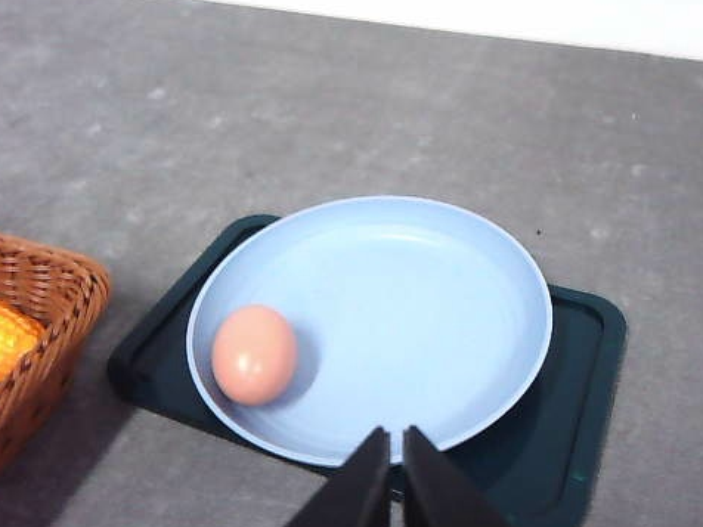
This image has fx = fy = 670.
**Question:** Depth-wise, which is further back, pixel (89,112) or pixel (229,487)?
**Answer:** pixel (89,112)

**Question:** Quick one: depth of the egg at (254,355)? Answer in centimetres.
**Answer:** 33.5

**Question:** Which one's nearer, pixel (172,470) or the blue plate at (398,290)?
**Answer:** pixel (172,470)

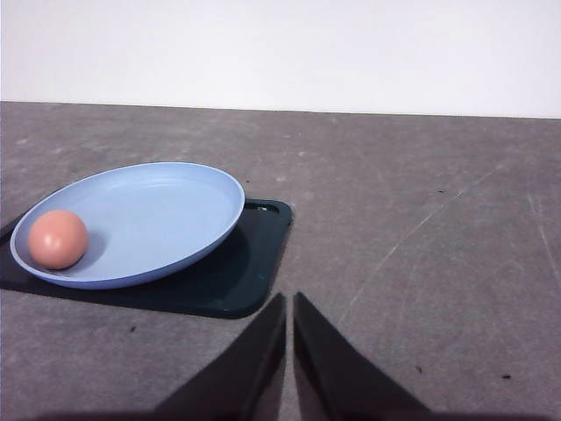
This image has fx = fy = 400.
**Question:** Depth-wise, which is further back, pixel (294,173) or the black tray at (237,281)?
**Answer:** pixel (294,173)

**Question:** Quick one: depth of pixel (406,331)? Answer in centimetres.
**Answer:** 27.8

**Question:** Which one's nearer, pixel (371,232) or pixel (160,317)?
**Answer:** pixel (160,317)

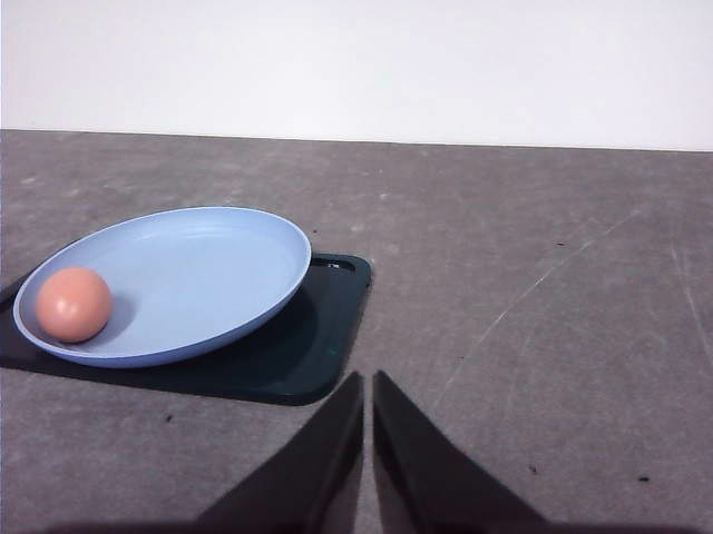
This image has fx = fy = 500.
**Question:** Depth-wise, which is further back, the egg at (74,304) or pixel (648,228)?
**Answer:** pixel (648,228)

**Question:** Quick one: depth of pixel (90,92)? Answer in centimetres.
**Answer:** 75.3

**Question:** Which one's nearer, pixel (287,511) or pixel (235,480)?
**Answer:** pixel (287,511)

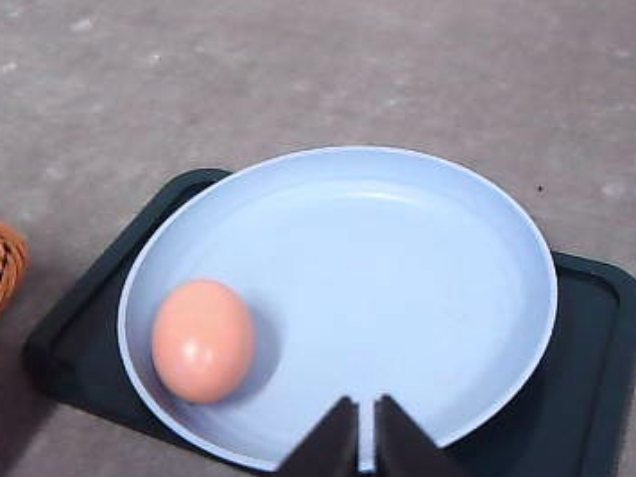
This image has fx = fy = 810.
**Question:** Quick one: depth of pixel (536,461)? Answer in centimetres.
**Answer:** 32.8

